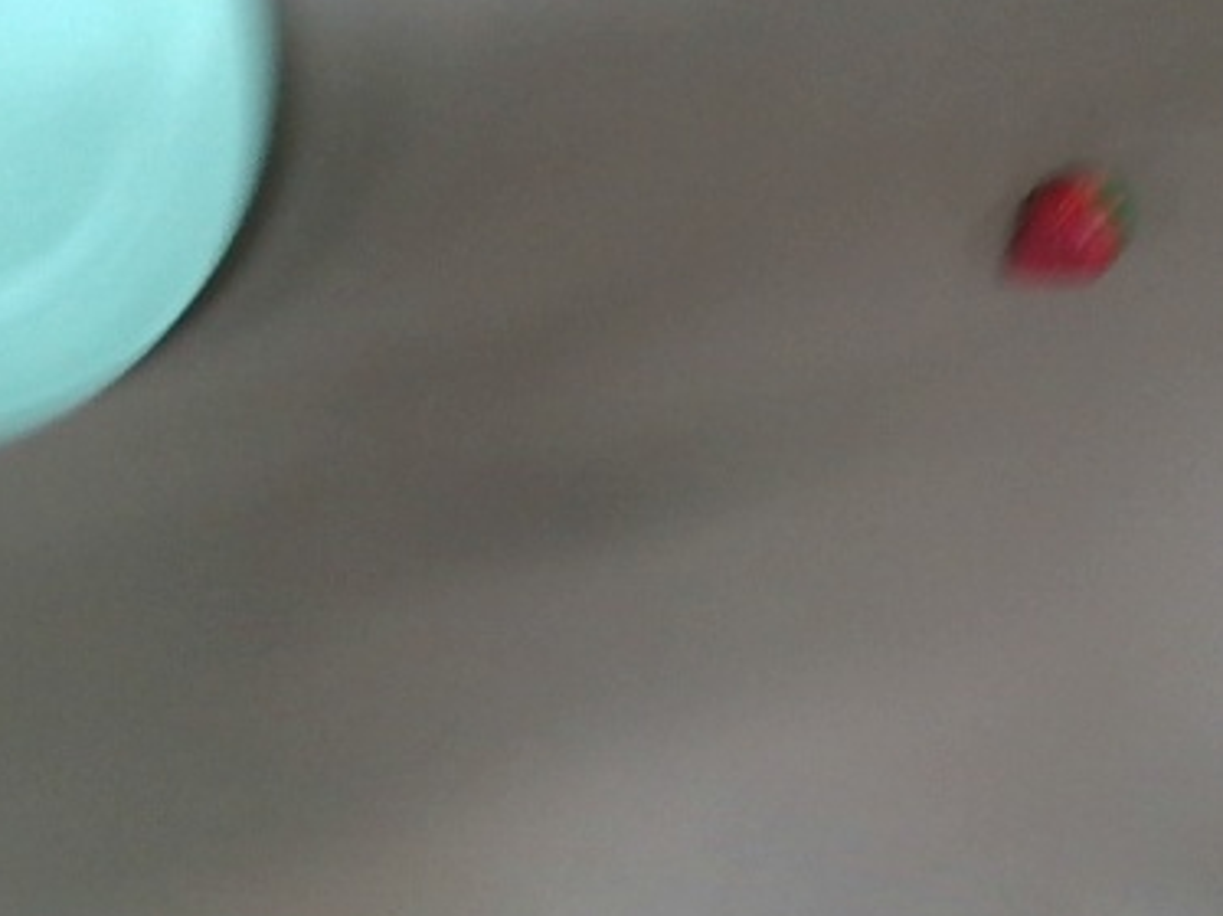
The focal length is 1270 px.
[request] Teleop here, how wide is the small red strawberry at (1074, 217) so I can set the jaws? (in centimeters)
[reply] 3.3 cm
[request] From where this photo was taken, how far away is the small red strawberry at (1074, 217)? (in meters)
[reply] 0.380 m
